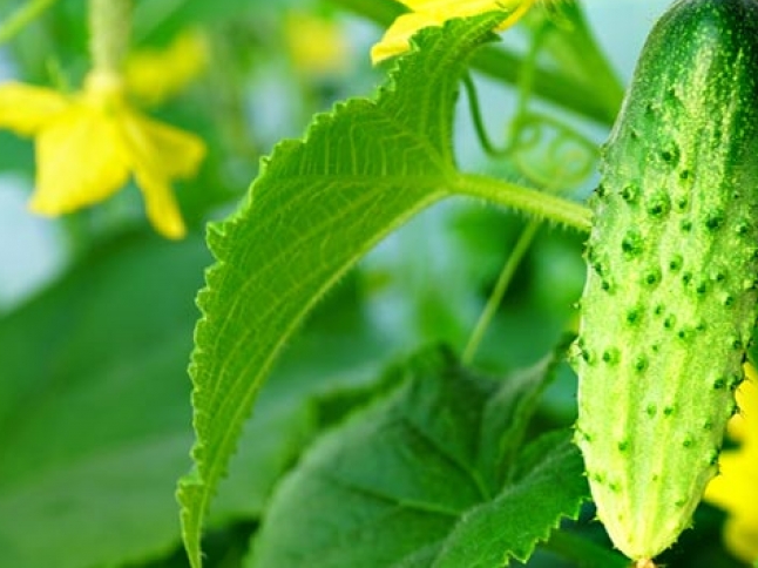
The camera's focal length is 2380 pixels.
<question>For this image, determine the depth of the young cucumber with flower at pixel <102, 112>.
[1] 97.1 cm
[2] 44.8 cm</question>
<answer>2</answer>
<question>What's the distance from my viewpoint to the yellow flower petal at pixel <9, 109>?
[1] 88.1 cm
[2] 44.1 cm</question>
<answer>2</answer>
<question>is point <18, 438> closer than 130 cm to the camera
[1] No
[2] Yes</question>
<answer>2</answer>
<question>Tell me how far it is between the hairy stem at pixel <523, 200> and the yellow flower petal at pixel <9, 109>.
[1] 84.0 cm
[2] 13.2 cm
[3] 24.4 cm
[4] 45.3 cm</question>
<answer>2</answer>
